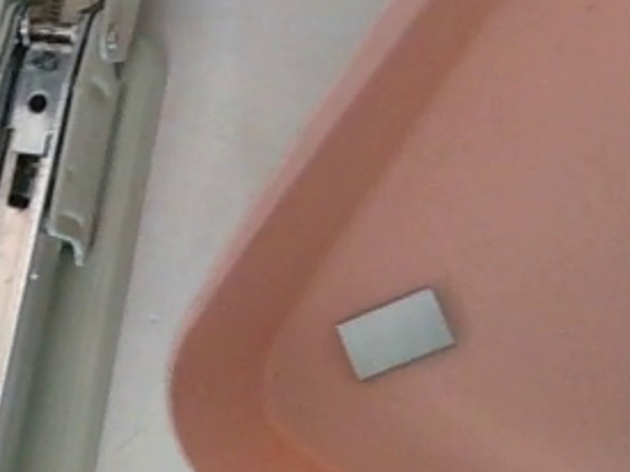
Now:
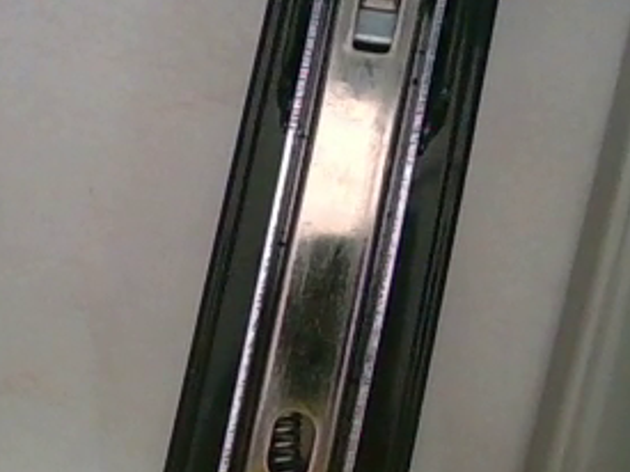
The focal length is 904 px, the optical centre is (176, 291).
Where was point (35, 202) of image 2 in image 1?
out of view
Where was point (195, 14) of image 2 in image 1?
out of view
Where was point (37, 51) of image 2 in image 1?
out of view
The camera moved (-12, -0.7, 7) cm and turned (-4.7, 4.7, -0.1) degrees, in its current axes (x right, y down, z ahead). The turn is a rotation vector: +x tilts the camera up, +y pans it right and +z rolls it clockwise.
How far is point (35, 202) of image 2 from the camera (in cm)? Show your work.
In image 1: out of view, so can't triangulate
Depth ≈ 14.8 cm
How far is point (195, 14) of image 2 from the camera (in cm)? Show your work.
In image 1: out of view, so can't triangulate
Depth ≈ 14.3 cm
